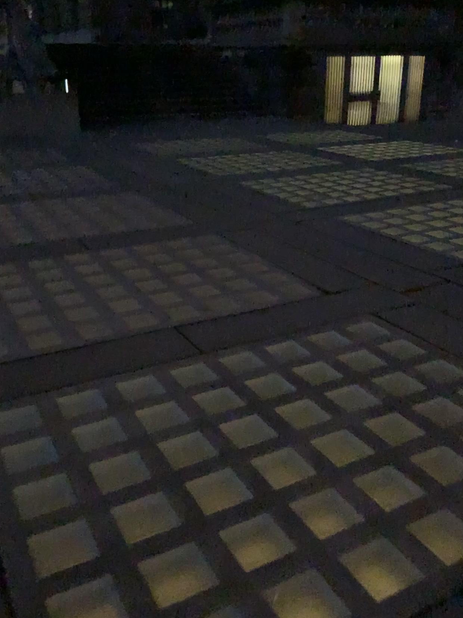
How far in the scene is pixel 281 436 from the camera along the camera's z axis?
2399 mm

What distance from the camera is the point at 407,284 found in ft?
13.0

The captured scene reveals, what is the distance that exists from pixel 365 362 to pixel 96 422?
1.33 metres

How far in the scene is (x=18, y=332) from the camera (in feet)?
10.9

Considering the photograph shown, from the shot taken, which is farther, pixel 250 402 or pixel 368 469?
pixel 250 402

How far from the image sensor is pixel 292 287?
3.93m

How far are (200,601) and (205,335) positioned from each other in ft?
5.74

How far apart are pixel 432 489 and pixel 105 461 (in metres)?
1.20

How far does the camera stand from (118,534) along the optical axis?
6.23 ft

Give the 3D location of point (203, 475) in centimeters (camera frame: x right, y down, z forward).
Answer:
(-10, 60, 217)

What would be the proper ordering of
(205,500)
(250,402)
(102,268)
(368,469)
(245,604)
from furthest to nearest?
(102,268) > (250,402) > (368,469) > (205,500) > (245,604)

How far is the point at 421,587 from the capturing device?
1.69 m

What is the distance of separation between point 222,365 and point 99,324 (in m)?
0.87

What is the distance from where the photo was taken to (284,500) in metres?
2.04

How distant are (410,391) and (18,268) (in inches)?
114

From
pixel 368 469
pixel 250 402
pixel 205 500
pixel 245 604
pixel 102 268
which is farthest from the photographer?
pixel 102 268

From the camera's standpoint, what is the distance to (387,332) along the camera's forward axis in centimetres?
328

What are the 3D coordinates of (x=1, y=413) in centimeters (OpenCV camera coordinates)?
(-98, 45, 256)

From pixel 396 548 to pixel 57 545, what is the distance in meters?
1.05

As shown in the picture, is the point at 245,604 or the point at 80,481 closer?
the point at 245,604

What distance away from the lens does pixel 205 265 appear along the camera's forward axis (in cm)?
436

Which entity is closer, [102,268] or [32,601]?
[32,601]

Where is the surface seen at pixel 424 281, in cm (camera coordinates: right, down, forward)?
(130, -18, 400)
